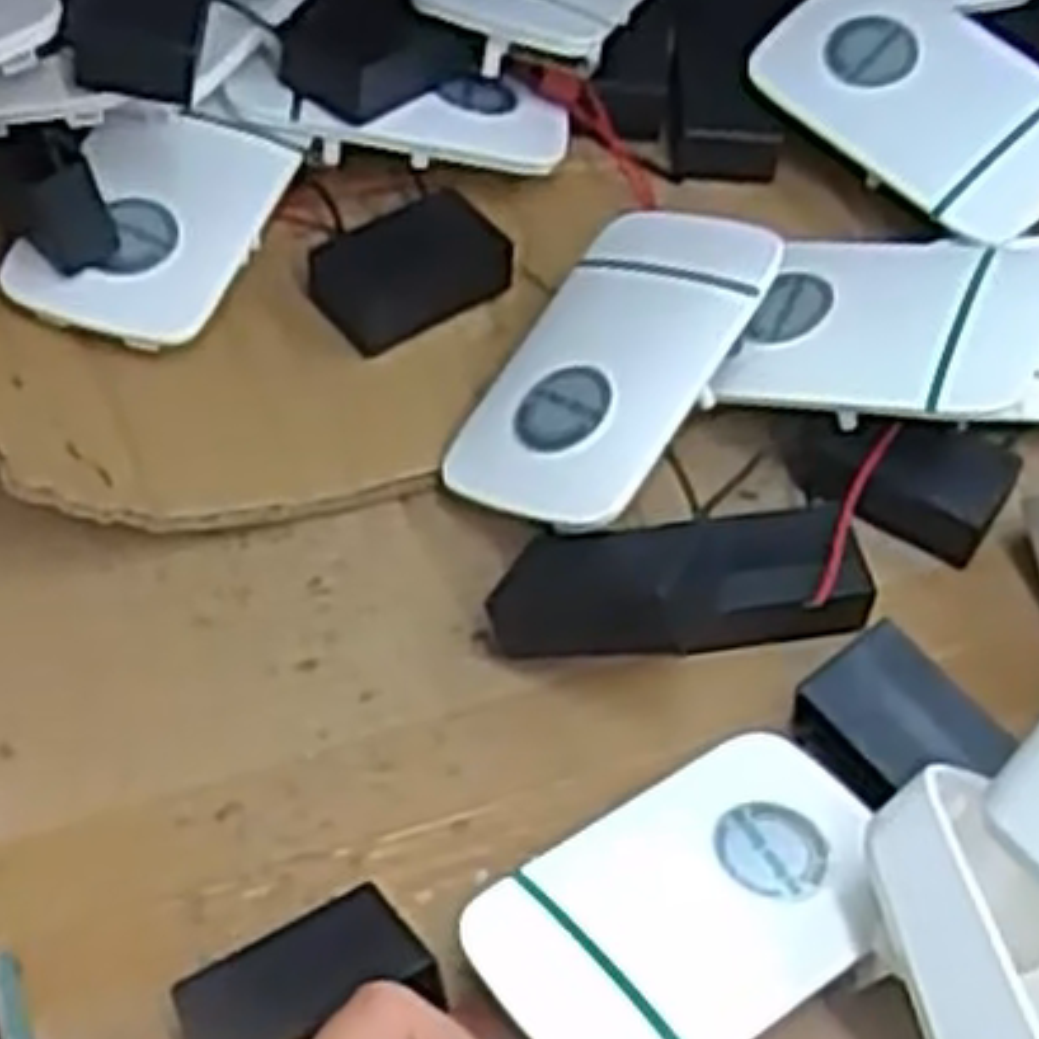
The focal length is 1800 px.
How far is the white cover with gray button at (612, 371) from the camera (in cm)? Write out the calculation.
Edge pixels: (726, 219), (515, 519)
Real size: about 9.3 cm
Size in the image = sqrt((726 - 515)^2 + (519 - 219)^2) = 367 px
Distance from the camera = focal length * real size / size in the image = 1800 * 9.3 / 367 = 45.6 cm
